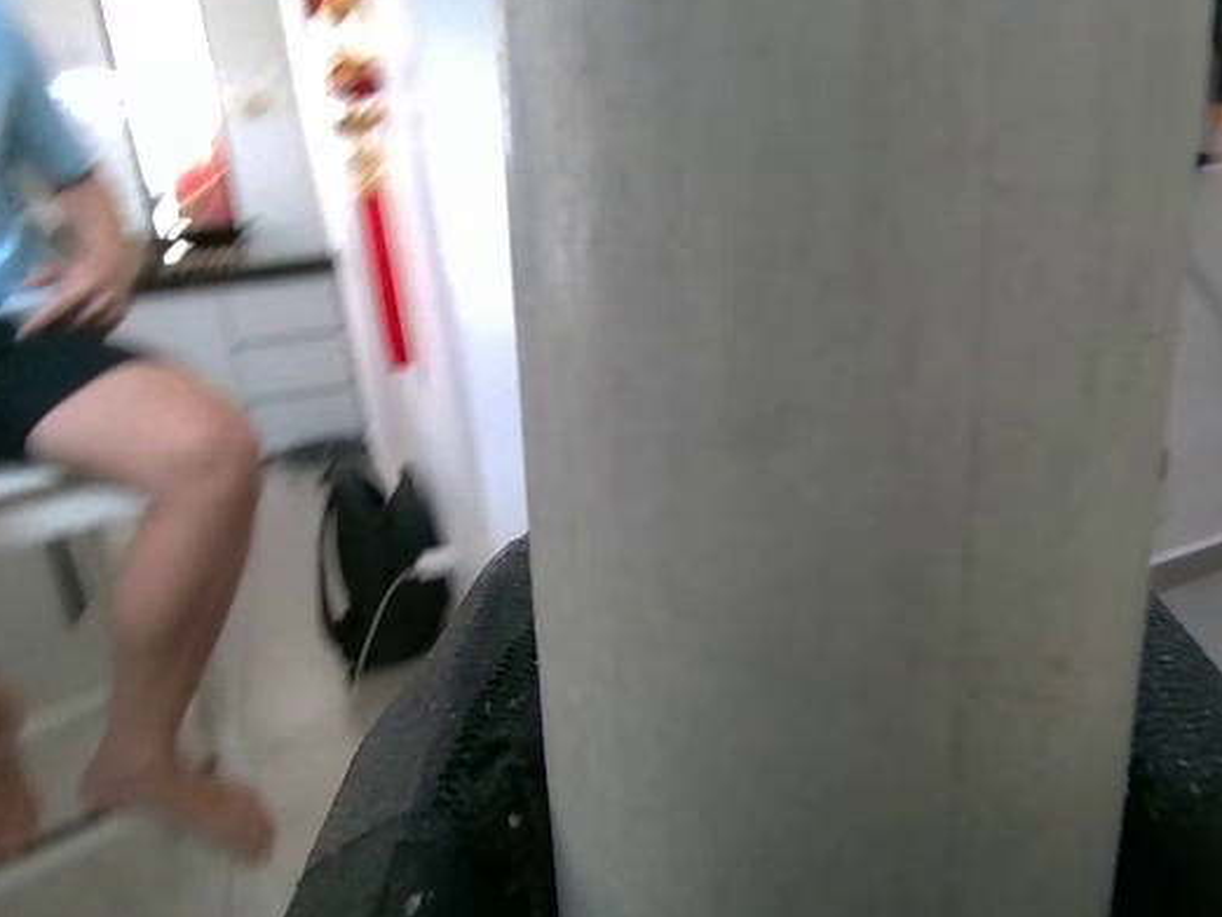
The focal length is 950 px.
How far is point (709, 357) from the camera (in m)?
0.051
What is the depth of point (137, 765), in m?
1.014
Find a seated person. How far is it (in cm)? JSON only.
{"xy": [66, 413], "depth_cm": 94.7}
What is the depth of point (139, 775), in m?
1.017
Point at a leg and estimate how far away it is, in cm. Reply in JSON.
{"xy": [852, 439], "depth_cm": 5.1}
